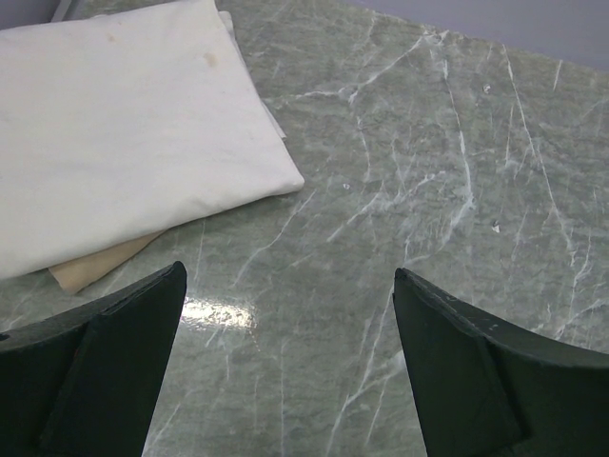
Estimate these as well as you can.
If I'm looking through this camera, how far away is the folded cream t-shirt near [115, 125]? Answer in a sentence.
Answer: It's roughly 31.8 cm from the lens.
If I'm looking through this camera, how far away is pixel [449, 386]? Answer in a sentence.
Answer: It's roughly 9.3 cm from the lens.
If I'm looking through this camera, how far away is pixel [492, 373]? Answer in a sentence.
Answer: It's roughly 7.2 cm from the lens.
If I'm looking through this camera, how far away is pixel [559, 268]? Answer in a sentence.
Answer: It's roughly 41.1 cm from the lens.
If I'm looking through this camera, how far away is pixel [73, 15]? Answer in a sentence.
Answer: It's roughly 42.2 cm from the lens.
